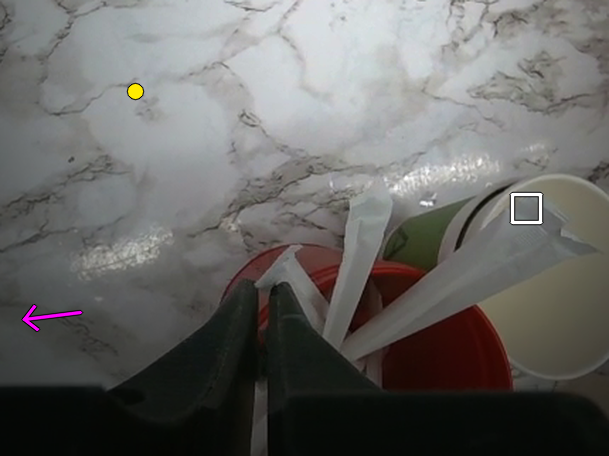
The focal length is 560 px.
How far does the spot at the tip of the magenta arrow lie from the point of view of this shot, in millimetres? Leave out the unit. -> 320
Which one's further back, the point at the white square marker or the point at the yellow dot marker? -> point at the yellow dot marker
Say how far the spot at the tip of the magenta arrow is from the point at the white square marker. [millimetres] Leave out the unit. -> 284
